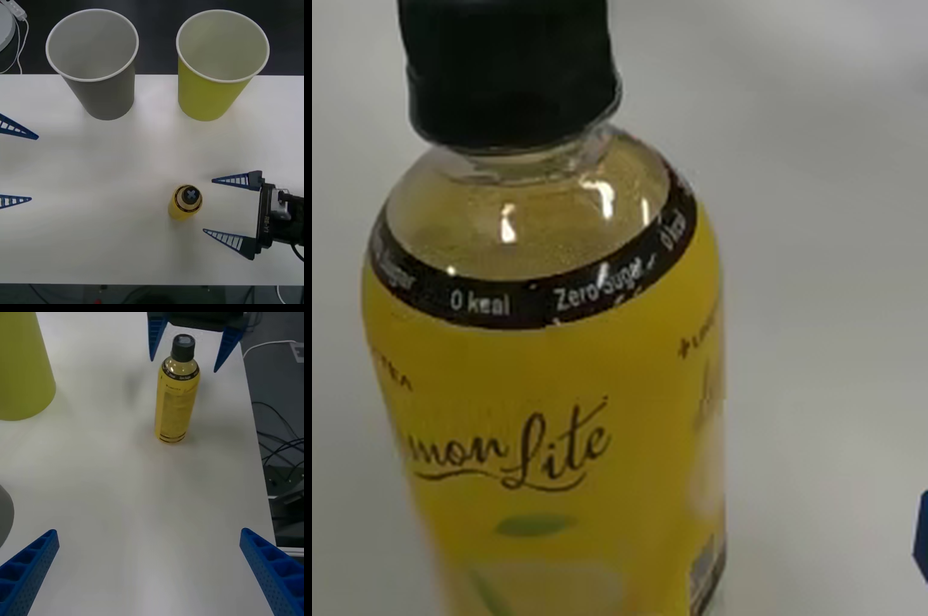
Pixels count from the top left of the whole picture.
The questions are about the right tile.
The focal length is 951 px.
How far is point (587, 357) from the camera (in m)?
0.139
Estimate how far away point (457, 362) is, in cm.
14.1
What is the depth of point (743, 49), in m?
0.573
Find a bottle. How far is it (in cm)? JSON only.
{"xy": [546, 439], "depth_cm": 14.5}
